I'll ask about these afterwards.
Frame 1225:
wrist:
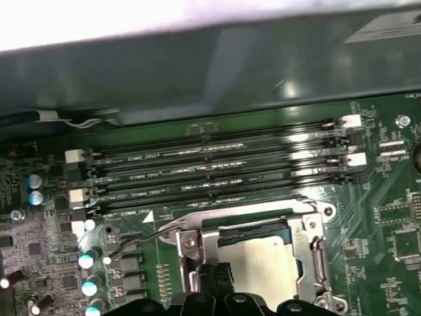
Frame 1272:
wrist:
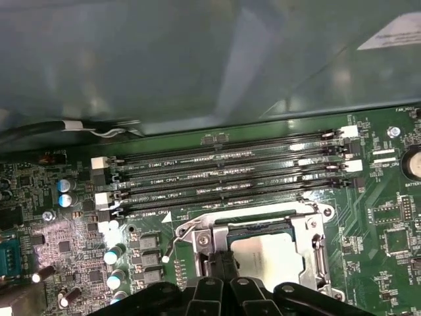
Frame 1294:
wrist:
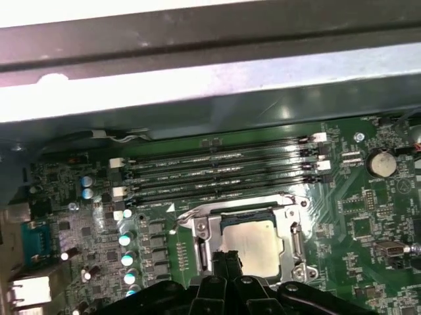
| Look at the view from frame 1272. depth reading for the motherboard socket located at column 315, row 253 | 6.4 in |
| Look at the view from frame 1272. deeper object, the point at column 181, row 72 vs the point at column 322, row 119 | The point at column 322, row 119 |
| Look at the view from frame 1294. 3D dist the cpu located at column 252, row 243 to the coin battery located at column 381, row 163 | 4.6 in |
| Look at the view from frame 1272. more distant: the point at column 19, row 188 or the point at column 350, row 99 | The point at column 19, row 188 |
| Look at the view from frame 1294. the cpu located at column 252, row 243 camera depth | 7.7 in |
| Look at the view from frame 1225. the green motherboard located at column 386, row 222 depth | 7.5 in |
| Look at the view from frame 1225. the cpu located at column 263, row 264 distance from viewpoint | 6.9 in |
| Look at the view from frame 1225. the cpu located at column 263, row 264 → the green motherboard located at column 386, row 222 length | 3.1 in |
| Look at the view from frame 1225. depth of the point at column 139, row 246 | 7.0 in |
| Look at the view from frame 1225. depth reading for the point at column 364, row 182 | 6.7 in |
